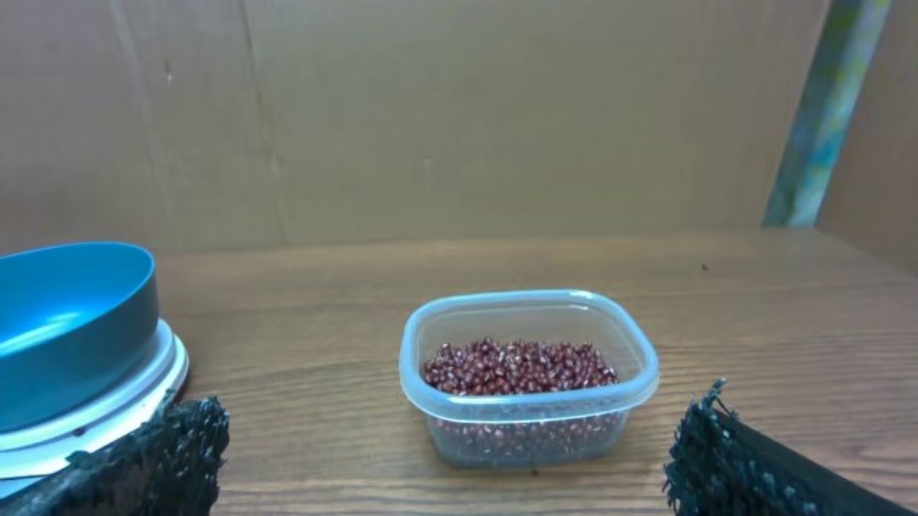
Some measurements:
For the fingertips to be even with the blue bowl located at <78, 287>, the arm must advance 26 centimetres.
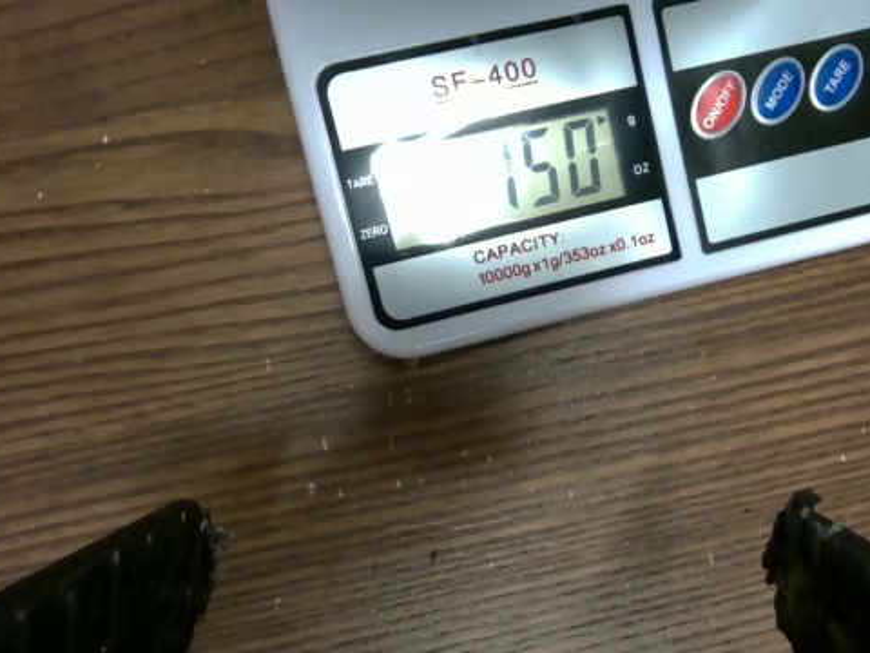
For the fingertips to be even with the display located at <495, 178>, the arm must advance 6 centimetres.
